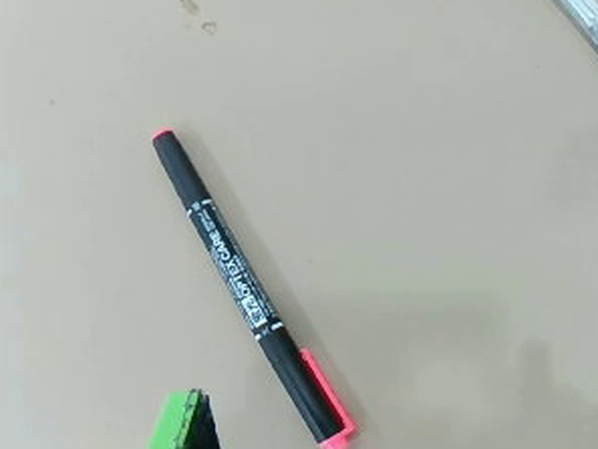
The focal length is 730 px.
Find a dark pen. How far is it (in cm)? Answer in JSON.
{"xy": [305, 381], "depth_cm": 24.1}
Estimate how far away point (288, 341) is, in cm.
24.5
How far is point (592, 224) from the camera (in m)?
0.24
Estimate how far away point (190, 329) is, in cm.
26.0
